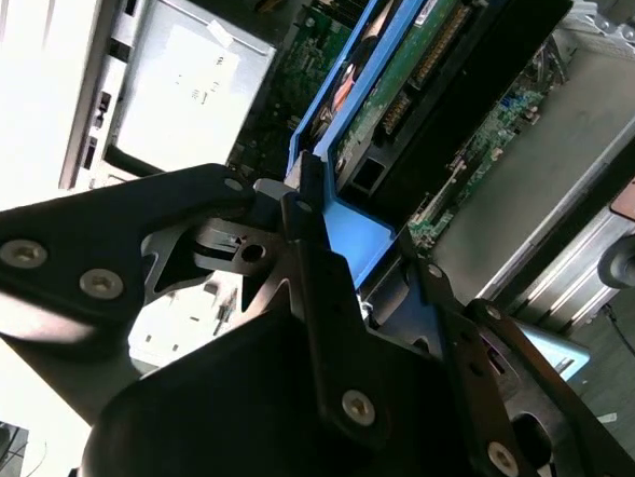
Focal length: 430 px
Question: Which one's nearer, pixel (274, 44) or pixel (113, 221)? Tell me briefly.
Answer: Comparing how far pixel (274, 44) and pixel (113, 221) are from the camera, the nearer is pixel (113, 221).

Question: Which one's nearer, pixel (538, 335) or pixel (173, 46)? Tell me briefly.
Answer: Comparing how far pixel (538, 335) and pixel (173, 46) are from the camera, the nearer is pixel (173, 46).

Question: Which one's nearer, pixel (549, 21) or pixel (55, 12)? Tell me briefly.
Answer: Comparing how far pixel (549, 21) and pixel (55, 12) are from the camera, the nearer is pixel (549, 21).

Question: How far away does pixel (515, 232) sit from the point where this was shot? A rough figure will do. Tell me briefly.
Answer: Seen from the camera, pixel (515, 232) lies at a depth of 14 inches.

